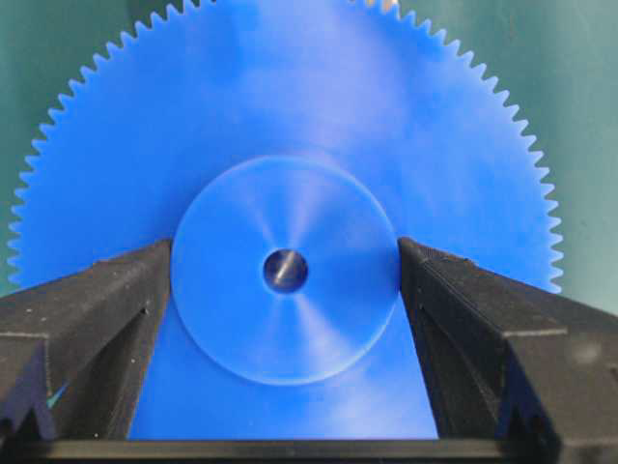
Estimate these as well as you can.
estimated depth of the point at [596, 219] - 23.1 centimetres.
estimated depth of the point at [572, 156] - 22.7 centimetres.
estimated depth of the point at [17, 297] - 11.3 centimetres.
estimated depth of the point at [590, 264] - 23.4 centimetres.
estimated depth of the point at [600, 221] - 23.2 centimetres.
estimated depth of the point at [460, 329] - 11.3 centimetres.
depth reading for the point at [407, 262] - 14.6 centimetres.
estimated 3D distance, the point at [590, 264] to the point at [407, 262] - 12.3 centimetres.
